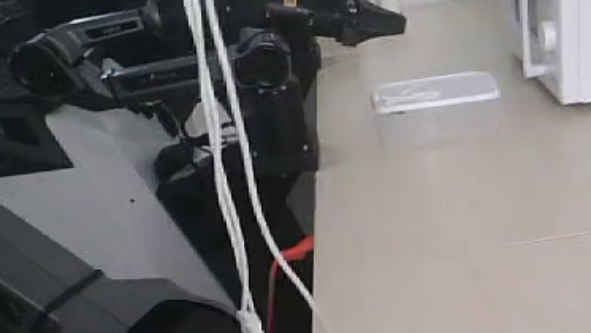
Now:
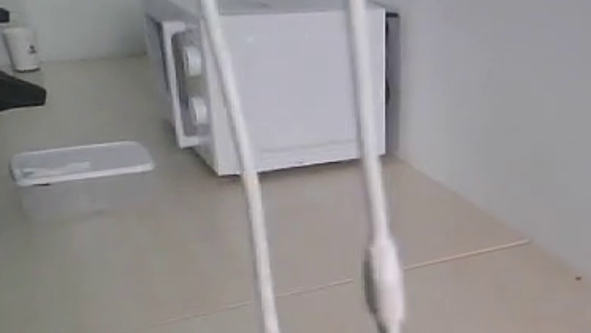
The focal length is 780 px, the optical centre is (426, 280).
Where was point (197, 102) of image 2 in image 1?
[546, 26]
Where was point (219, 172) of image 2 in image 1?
[563, 100]
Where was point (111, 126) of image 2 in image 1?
[462, 61]
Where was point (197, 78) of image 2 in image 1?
[549, 0]
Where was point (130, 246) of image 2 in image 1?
[472, 172]
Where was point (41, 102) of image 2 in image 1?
[401, 30]
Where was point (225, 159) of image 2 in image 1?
[571, 86]
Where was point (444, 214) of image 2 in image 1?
out of view
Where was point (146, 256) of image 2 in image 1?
[487, 182]
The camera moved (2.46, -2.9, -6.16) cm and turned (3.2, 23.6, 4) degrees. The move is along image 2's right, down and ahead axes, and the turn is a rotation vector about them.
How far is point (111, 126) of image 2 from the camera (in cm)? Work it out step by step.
In image 1: (462, 61)
Lens distortion: small
Without the rotation = (462, 61) rotated by (-3.2, -23.6, -4) degrees = (114, 103)
Parallax in y = 103 - 126 = -23 px
Pixels from centre = 103 - 280 = -177 px
Depth = (focal length × move down - pixels from centre × move ahead) / parallax = (780 × (-2.9) - (-177) × (-6.16)) / (-23) = (-2262 - 1090.32) / (-23) = -3352.32 / (-23) = 145.8 cm
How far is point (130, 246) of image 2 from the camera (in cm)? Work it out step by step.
In image 1: (472, 172)
Lens distortion: small
Without the rotation = (472, 172) rotated by (-3.2, -23.6, -4) degrees = (133, 220)
Parallax in y = 220 - 246 = -26 px
Pixels from centre = 220 - 280 = -60 px
Depth = (focal length × move down - pixels from centre × move ahead) / parallax = (780 × (-2.9) - (-60) × (-6.16)) / (-26) = (-2262 - 369.6) / (-26) = -2631.6 / (-26) = 101.2 cm
